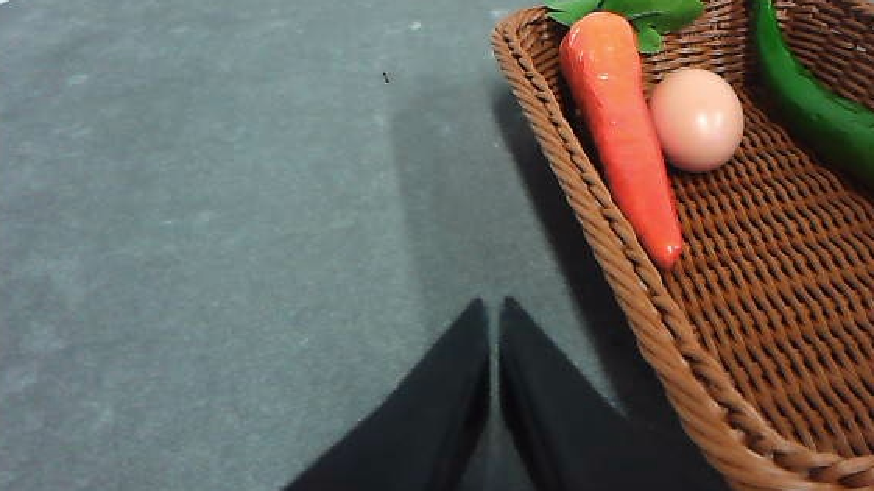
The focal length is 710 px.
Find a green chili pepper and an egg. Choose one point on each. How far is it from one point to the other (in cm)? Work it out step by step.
Green chili pepper: pixel (848, 123), depth ≈ 32.6 cm
Egg: pixel (698, 117), depth ≈ 32.3 cm
Offset across the image ≈ 6.9 cm
Depth offset = 32.6 - 32.3 = 0.3 cm
Straight-line distance = √(offset across the image² + depth offset²) = √(6.9² + 0.3²) = 6.9 cm
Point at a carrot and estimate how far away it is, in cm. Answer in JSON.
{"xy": [620, 123], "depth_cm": 31.9}
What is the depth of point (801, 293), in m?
0.28
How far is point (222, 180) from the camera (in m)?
0.39
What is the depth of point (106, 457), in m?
0.25
